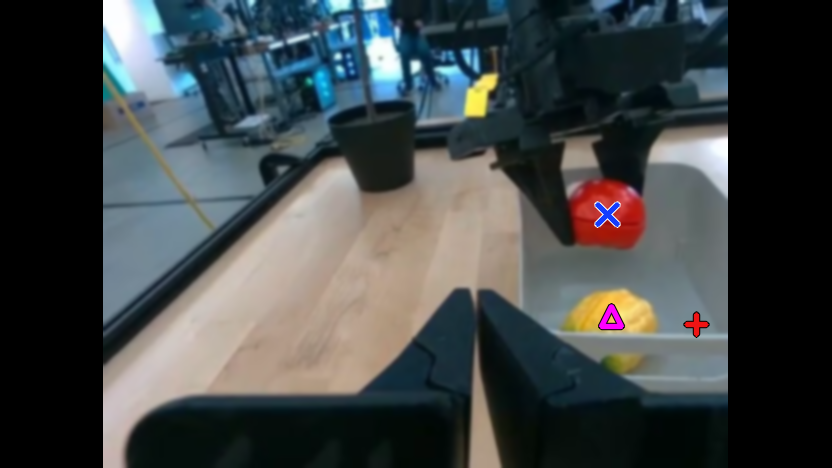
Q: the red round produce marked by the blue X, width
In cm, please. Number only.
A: 4.8
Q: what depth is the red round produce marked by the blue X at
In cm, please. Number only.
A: 28.5
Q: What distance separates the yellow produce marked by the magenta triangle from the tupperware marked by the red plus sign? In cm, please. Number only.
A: 7.8
